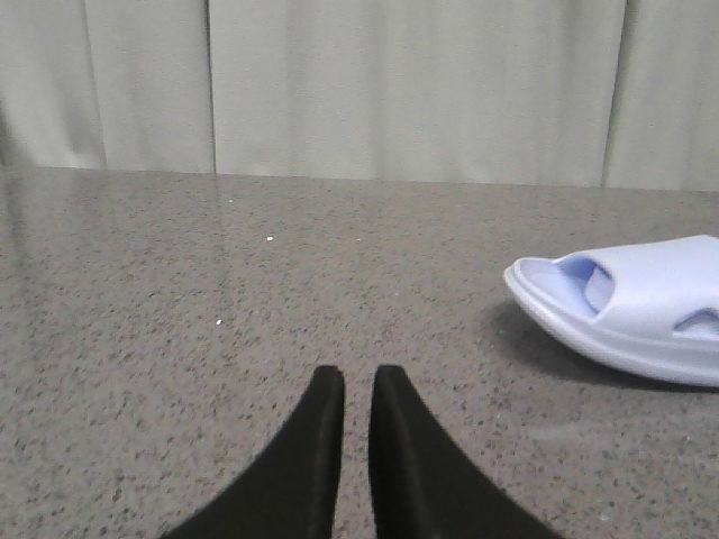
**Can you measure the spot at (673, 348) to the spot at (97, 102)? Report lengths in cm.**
I get 57.5 centimetres.

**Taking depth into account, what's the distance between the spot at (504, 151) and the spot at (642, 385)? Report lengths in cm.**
It comes to 37.9 centimetres.

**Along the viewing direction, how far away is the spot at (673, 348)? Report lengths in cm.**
The depth is 26.3 centimetres.

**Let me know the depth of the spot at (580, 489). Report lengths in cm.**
Around 21.8 centimetres.

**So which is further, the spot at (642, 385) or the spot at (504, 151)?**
The spot at (504, 151), I'd say.

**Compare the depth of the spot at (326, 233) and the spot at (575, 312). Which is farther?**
The spot at (326, 233) is the farther one.

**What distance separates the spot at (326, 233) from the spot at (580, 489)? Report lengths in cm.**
29.5 centimetres or so.

